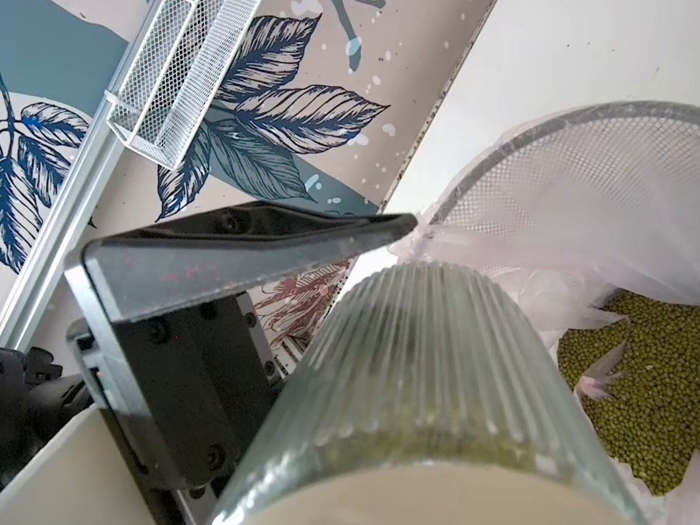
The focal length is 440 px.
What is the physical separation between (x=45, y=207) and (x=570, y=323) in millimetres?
592

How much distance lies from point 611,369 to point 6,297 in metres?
0.688

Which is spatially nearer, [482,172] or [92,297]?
[92,297]

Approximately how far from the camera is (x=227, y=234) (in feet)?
0.394

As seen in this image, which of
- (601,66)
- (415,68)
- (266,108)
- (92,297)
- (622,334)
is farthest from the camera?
(415,68)

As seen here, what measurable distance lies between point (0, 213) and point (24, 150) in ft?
0.235

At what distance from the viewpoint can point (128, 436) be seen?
0.458 ft

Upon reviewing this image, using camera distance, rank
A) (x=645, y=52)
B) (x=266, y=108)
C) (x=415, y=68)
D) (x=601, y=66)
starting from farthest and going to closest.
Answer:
(x=415, y=68) > (x=266, y=108) > (x=601, y=66) > (x=645, y=52)

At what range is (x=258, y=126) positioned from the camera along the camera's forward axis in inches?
26.15

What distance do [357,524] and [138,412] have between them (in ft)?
0.320

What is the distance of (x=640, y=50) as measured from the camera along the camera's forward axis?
0.505m

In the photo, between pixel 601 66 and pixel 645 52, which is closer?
pixel 645 52

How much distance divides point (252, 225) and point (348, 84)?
0.634 metres

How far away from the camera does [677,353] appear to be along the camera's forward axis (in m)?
0.363

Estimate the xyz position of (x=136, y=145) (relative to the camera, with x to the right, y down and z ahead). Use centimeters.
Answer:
(-21.5, -11.0, 51.7)

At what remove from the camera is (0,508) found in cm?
10.1

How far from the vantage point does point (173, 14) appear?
1.741 feet

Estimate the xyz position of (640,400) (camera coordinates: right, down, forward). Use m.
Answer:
(0.271, 0.119, 0.367)

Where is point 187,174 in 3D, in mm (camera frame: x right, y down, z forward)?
(-207, -105, 642)

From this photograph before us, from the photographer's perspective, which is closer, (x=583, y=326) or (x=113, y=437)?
(x=113, y=437)

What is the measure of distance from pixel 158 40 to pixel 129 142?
12.4 cm

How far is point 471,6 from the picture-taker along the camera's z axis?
76.2 centimetres

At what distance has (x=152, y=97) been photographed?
53.3cm
